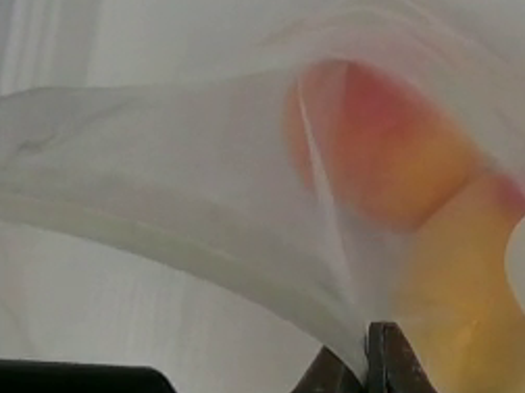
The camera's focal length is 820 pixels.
1. Do you know how wide the peach at 394,159 is?
5.9 centimetres
2. What's the distance to the peach at 394,159 from the camera position?
35.2 centimetres
3. how long the peach at 394,159 in real life
8.7 centimetres
